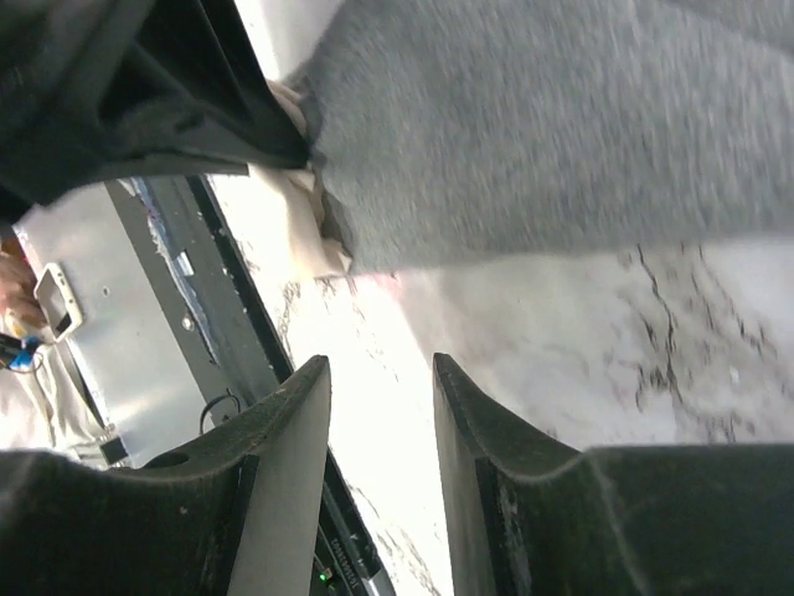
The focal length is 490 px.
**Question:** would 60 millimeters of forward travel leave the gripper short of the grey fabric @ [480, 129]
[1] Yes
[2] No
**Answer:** 2

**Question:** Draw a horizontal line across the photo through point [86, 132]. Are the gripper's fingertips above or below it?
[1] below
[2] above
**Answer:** 1

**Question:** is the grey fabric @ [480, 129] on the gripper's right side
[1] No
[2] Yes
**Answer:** 2

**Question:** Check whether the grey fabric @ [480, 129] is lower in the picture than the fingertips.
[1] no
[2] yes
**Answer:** 1

